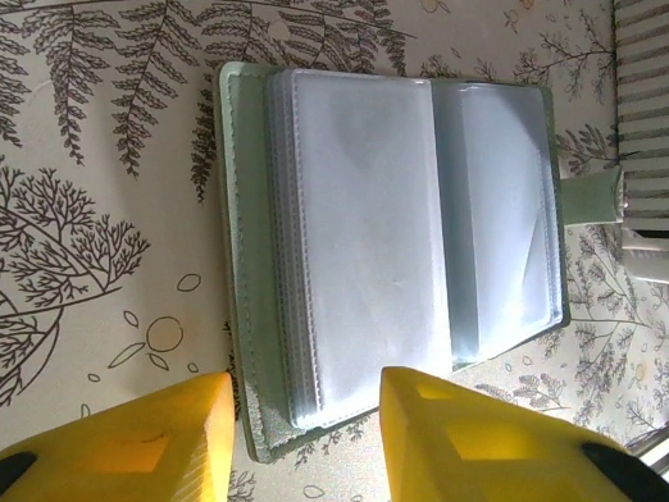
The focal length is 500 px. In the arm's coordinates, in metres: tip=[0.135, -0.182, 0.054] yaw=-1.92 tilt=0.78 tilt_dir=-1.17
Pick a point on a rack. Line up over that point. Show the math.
Rack: pixel (659, 96)
Where the gripper would land: (209, 353)
Gap right in the image ≈ 0.221 m
Gap up in the image ≈ 0.093 m
Image right, in the arm's axes = (cos(yaw), sin(yaw)) = (cos(-1.92), sin(-1.92)) = (-0.342, -0.940)
Image up, in the arm's axes = (-sin(yaw), cos(yaw)) = (0.940, -0.342)
Move = gap right × image right + gap up × image up = 0.221 × (-0.342, -0.940) + 0.093 × (0.940, -0.342) = (0.012, -0.240) m
Target = tip + move = (0.135, -0.182) + (0.012, -0.240) = (0.147, -0.422) m
Distance to move = √(0.012² + (-0.240)²) = 0.240 m
Lined up to begin with (within 0.02 m)? 0.240 ≥ 0.02, so no
